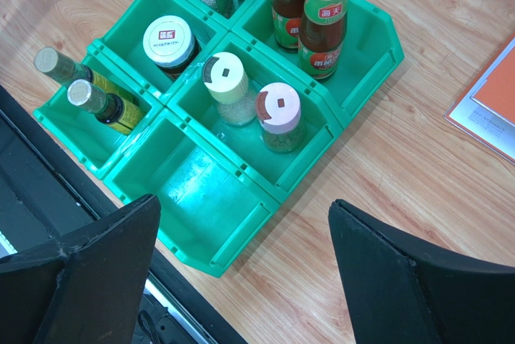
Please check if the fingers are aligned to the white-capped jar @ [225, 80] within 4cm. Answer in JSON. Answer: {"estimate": false}
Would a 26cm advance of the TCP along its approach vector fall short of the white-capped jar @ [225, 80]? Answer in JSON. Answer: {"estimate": false}
